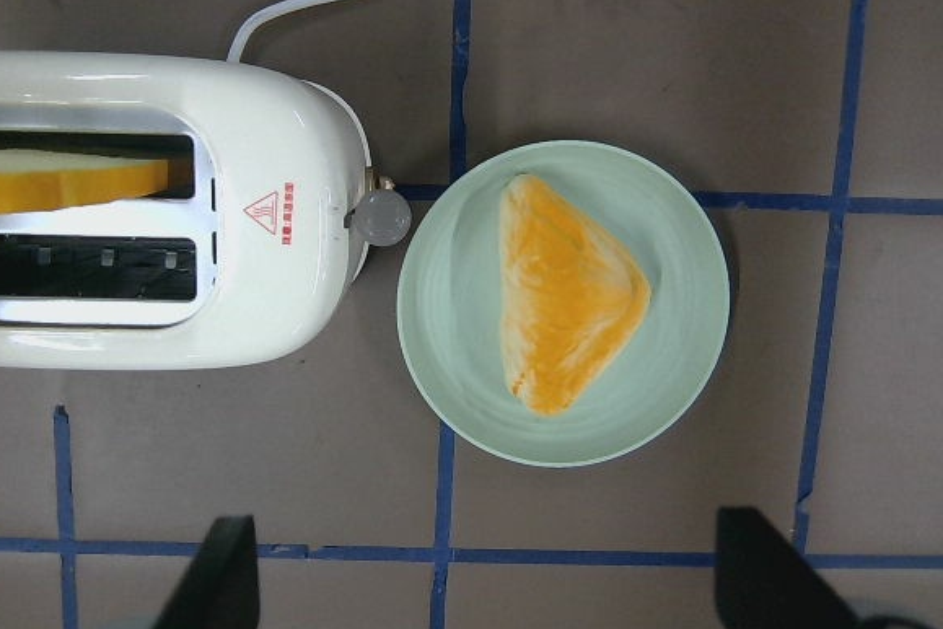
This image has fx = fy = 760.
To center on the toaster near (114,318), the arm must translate left.
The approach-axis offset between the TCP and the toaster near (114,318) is fifteen centimetres.
